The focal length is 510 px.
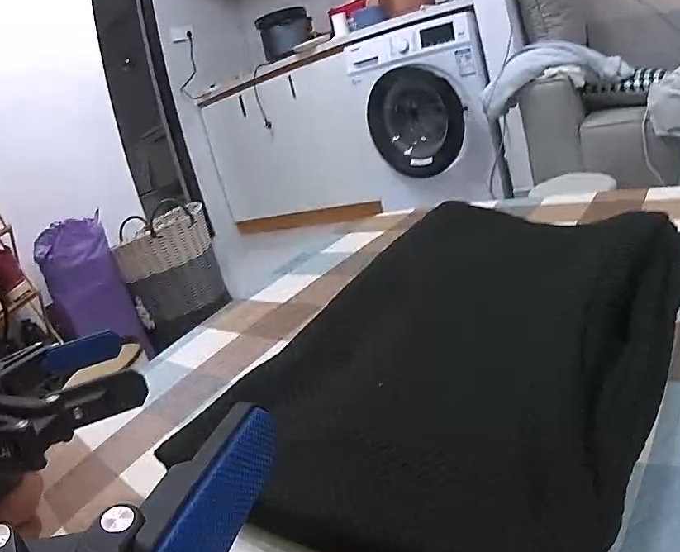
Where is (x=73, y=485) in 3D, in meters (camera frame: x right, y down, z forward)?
(-0.224, 0.160, 0.338)

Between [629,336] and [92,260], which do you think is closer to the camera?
[629,336]

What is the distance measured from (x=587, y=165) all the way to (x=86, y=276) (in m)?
1.792

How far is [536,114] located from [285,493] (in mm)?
1770

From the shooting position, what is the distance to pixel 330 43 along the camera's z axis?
2.374 m

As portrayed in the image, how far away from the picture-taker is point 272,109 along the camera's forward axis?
9.098 feet

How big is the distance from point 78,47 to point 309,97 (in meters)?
1.267

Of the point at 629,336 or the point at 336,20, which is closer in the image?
the point at 629,336

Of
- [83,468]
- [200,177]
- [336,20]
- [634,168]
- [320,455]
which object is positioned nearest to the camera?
[320,455]

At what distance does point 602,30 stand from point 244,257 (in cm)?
223.2

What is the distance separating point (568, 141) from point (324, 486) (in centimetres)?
176.8

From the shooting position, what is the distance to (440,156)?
2145 mm

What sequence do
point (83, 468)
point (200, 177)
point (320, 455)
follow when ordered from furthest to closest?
1. point (200, 177)
2. point (83, 468)
3. point (320, 455)

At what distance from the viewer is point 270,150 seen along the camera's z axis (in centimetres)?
291.1

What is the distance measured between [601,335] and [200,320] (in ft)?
5.280

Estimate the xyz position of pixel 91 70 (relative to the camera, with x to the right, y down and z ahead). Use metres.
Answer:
(-1.100, -0.812, 1.811)

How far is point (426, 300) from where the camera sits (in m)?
0.353

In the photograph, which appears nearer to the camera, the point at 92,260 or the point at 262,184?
the point at 92,260

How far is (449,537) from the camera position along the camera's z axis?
0.169m

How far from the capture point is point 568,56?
1.598 meters

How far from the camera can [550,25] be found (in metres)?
1.812

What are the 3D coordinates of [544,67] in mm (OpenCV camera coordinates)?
(707, -765, 1603)

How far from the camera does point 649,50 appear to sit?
1879 millimetres
